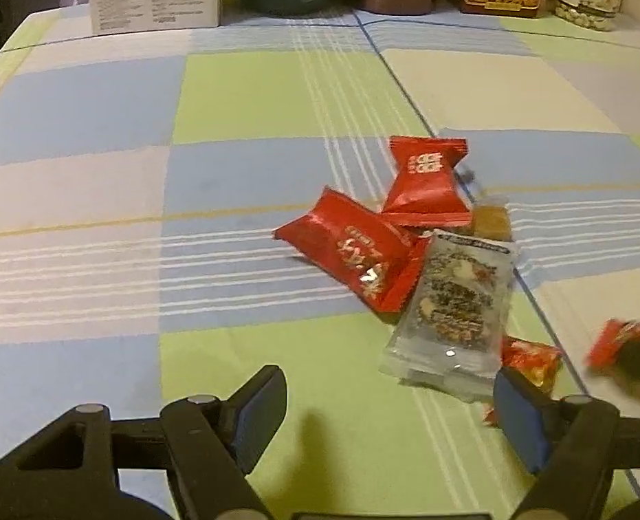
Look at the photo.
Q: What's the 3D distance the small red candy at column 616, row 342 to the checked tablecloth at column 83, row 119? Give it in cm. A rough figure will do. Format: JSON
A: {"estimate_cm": 36}
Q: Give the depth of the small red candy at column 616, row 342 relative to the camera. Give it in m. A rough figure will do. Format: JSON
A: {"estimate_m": 0.19}
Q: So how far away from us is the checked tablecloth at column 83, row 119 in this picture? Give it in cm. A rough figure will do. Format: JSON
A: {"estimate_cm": 33}
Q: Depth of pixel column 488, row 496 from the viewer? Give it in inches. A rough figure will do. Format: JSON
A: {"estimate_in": 7}
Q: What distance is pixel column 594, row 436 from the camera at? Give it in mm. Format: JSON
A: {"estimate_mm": 79}
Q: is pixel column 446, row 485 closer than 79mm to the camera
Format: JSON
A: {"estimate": false}
